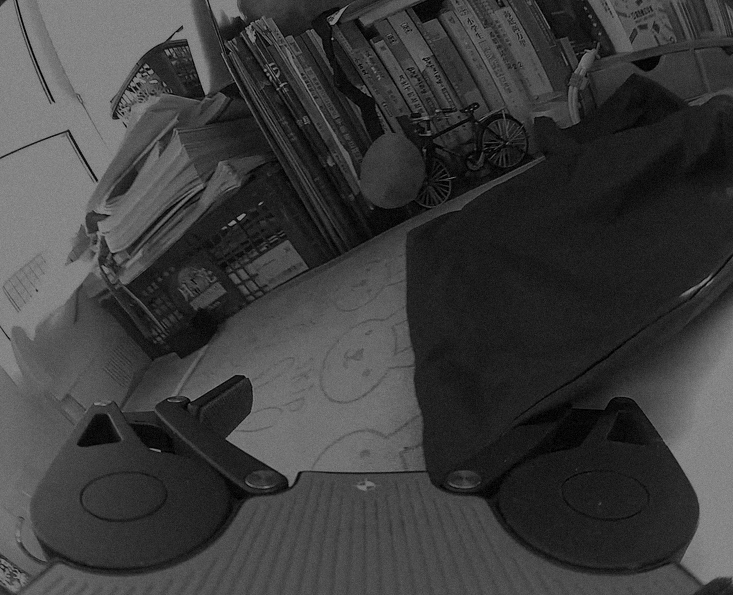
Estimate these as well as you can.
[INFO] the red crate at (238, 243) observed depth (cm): 38
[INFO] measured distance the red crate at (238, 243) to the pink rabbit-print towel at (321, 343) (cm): 19
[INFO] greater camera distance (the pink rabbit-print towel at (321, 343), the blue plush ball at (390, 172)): blue plush ball
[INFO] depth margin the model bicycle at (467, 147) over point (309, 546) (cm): 32
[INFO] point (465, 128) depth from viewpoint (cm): 35
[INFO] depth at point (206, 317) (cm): 43
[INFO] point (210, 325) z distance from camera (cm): 42
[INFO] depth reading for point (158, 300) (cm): 43
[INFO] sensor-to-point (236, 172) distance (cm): 27
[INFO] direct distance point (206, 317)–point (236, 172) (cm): 23
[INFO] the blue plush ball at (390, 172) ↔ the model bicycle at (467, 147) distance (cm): 11
